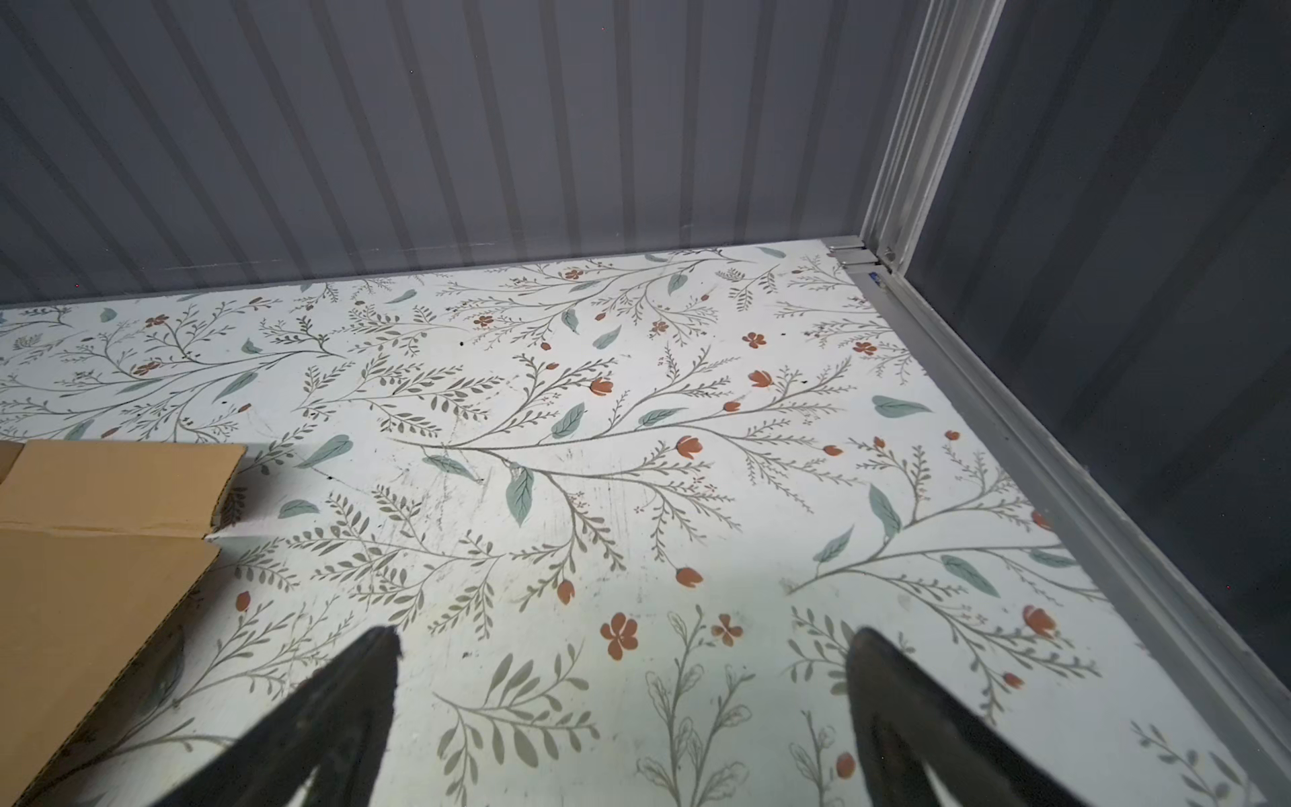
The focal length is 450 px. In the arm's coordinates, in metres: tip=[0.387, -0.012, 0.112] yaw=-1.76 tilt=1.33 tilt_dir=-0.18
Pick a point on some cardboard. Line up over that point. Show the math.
Cardboard: at (109, 511)
Going straight down, the gripper lands at: (628, 778)
Offset right in the image ≈ -0.290 m
Offset up in the image ≈ 0.118 m
Image right, in the arm's axes = (cos(yaw), sin(yaw)) = (cos(-1.76), sin(-1.76)) = (-0.188, -0.982)
Image up, in the arm's axes = (-sin(yaw), cos(yaw)) = (0.982, -0.188)
Move = offset right × image right + offset up × image up = -0.290 × (-0.188, -0.982) + 0.118 × (0.982, -0.188) = (0.170, 0.263) m
New position = tip + move = (0.387, -0.012) + (0.170, 0.263) = (0.557, 0.251) m
Distance to move = √(0.170² + 0.263²) = 0.313 m
Lined up before moving (within 0.02 m)? 0.313 ≥ 0.02, so no
